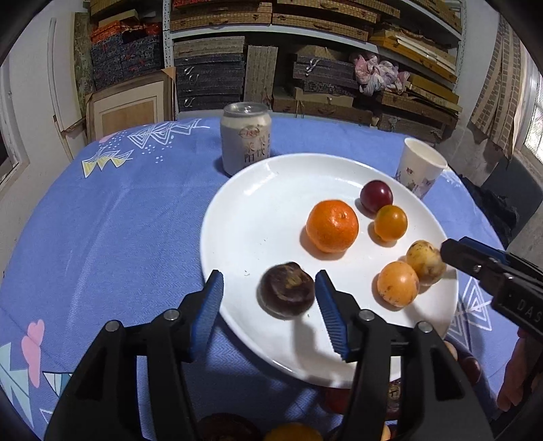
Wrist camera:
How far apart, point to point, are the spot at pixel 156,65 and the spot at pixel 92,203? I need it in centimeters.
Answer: 113.9 cm
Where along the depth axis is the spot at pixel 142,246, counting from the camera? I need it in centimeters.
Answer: 18.5 cm
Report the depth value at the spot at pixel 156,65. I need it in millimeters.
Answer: 818 mm
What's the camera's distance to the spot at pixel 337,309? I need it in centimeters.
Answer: 8.1 cm
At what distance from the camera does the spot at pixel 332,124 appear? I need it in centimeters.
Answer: 40.7 cm
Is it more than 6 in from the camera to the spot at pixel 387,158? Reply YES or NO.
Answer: YES
